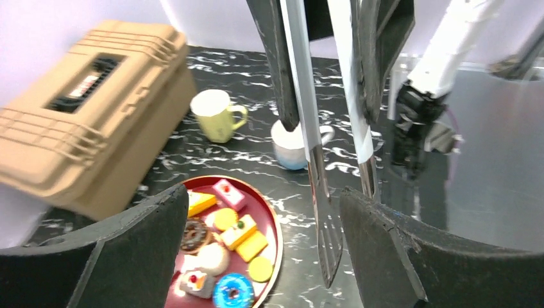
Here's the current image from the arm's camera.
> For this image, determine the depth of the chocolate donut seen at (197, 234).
Approximately 20.7 inches.
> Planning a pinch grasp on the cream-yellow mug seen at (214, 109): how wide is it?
Approximately 4.8 inches.
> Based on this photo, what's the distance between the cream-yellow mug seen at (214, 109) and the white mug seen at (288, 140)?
Approximately 6.9 inches.
